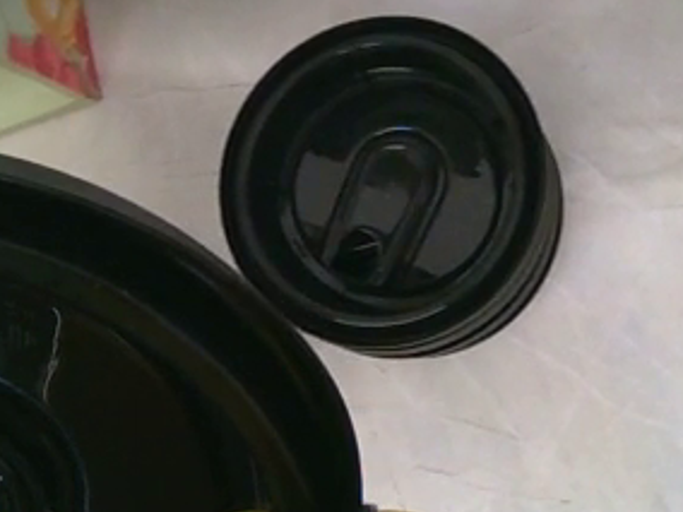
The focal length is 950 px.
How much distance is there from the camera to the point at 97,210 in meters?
0.079

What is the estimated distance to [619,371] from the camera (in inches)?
11.37

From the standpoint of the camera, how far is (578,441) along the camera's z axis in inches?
11.40

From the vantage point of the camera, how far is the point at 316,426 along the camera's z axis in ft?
0.287

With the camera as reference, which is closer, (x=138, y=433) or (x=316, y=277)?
(x=138, y=433)

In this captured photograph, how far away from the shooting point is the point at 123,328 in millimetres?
81

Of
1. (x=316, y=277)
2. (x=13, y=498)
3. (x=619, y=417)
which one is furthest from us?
(x=619, y=417)

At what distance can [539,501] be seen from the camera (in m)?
0.291

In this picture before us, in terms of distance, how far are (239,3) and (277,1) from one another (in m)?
0.015

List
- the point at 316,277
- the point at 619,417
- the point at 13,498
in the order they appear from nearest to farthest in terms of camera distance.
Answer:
the point at 13,498, the point at 316,277, the point at 619,417

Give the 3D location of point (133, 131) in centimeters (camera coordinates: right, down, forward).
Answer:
(-7.6, -4.5, 33.9)

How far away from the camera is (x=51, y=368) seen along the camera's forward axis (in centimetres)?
9.6

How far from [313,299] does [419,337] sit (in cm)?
3.1

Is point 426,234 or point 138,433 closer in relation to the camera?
point 138,433

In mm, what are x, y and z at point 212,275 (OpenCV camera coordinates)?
(-11, 2, 83)

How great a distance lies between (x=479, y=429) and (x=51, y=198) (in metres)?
0.238

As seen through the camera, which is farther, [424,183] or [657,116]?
[657,116]

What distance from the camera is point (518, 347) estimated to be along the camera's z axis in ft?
0.974

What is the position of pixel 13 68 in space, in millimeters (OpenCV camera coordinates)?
(-105, -60, 297)

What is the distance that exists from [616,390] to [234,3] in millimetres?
184

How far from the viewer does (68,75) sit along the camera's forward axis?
0.325 meters

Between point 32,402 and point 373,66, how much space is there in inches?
6.82

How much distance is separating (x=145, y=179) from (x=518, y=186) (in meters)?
0.149
